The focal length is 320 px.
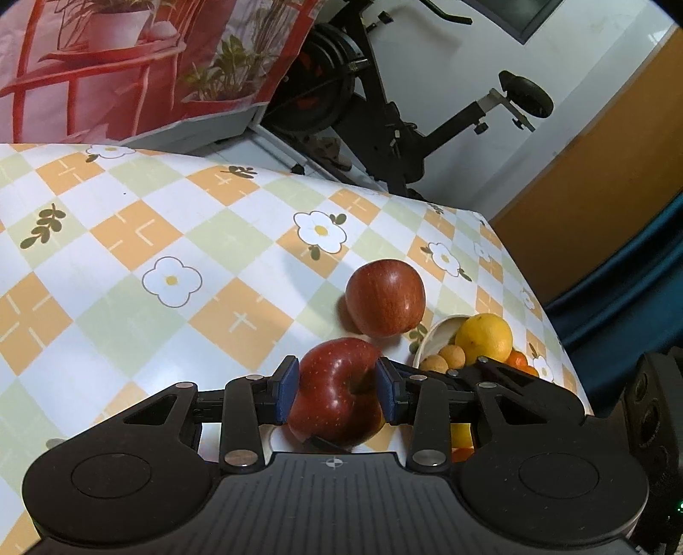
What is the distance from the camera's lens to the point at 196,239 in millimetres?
231

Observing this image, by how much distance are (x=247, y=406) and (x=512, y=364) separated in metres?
0.286

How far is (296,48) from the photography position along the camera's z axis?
866mm

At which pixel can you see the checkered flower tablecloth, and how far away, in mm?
(128, 255), 192 mm

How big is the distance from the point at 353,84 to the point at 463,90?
467 millimetres

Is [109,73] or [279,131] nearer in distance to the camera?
[109,73]

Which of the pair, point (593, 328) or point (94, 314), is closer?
point (94, 314)

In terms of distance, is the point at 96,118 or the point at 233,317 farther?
the point at 96,118

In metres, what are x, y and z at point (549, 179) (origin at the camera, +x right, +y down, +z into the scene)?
(0.556, -0.282, 0.658)

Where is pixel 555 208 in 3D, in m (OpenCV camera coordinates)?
(0.587, -0.213, 0.685)

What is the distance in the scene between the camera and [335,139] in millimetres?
1306

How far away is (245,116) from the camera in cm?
103.6

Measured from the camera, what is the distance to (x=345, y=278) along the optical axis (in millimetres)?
287

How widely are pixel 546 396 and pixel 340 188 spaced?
32.1 cm

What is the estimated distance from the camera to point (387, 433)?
0.705 feet

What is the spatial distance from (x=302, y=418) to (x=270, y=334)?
0.084 meters

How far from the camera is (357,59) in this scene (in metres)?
0.919

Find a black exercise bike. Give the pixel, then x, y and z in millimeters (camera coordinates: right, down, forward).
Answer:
(384, 107), at (158, -577, 893)

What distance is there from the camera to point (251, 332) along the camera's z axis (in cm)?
21.1
